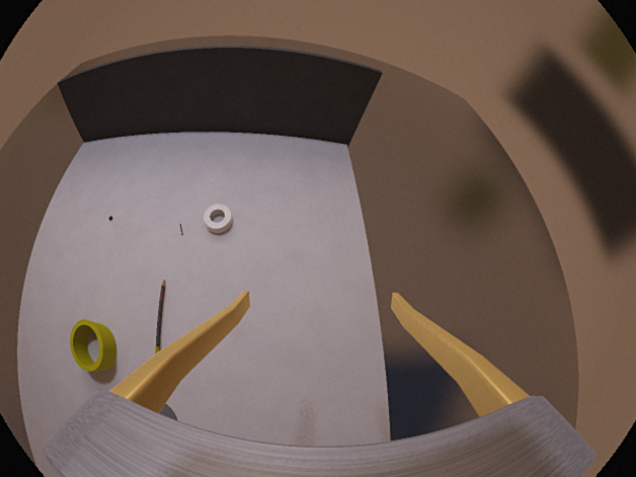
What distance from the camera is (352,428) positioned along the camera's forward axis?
1.042 ft

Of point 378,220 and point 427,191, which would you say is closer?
point 378,220

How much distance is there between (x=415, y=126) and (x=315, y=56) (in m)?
2.361

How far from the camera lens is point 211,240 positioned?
422mm

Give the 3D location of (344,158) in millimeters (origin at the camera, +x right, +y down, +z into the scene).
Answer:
(77, -229, 620)

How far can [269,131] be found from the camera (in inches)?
23.47

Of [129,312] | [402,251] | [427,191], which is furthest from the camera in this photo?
[427,191]

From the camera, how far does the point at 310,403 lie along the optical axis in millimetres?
329

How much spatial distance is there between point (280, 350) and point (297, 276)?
145mm

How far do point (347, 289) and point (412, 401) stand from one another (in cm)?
106.1

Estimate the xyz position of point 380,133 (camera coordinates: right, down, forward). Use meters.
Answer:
(0.593, -1.005, 1.954)

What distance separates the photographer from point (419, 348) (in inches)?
43.82

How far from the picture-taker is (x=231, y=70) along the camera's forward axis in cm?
40.7

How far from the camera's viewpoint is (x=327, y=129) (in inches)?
23.91

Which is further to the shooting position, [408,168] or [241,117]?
[408,168]

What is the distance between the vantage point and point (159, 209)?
1.374ft

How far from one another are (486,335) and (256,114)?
6.250 feet
